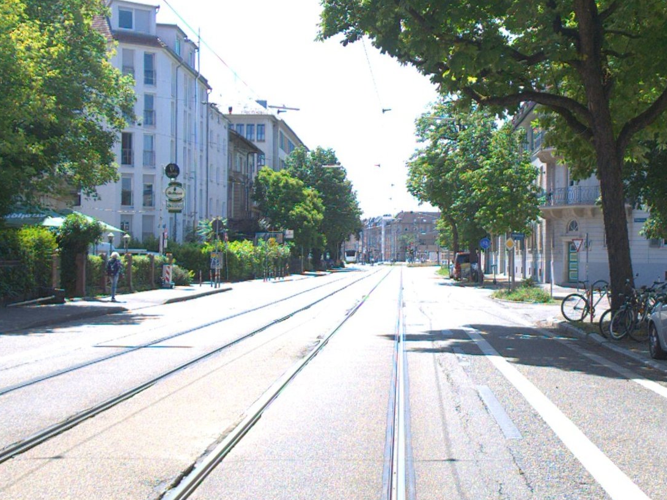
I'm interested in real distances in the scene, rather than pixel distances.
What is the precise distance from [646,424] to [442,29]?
13794 millimetres

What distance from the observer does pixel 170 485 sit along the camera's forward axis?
6690 millimetres

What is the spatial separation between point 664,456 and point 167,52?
67.8 m

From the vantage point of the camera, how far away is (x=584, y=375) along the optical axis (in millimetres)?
12736

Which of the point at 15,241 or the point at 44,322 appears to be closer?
the point at 44,322

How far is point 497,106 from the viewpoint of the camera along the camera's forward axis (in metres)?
23.6

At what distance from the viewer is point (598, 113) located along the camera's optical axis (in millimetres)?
20927

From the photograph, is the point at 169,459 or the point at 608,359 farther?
the point at 608,359

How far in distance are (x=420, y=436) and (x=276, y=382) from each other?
153 inches

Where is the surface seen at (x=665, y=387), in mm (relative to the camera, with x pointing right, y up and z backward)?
(4014, -1593, -11651)

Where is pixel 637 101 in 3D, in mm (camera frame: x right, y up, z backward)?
(8073, 3778, -25634)

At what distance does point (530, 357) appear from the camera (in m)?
14.8

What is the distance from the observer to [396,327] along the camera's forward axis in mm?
20783

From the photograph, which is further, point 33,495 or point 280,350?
point 280,350

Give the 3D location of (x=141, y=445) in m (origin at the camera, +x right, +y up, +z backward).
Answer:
(-1.49, -1.46, -7.88)

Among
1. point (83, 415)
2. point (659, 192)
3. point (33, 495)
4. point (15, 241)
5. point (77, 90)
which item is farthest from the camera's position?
point (659, 192)

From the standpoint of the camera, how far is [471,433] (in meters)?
8.42

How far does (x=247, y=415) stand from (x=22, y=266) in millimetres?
22299

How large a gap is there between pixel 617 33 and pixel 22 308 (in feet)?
52.8

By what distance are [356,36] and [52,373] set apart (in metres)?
13.3

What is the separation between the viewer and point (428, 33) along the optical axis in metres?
22.0

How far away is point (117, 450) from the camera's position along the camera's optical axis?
7705mm

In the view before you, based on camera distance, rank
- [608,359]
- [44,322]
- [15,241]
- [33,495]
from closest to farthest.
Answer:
[33,495], [608,359], [44,322], [15,241]
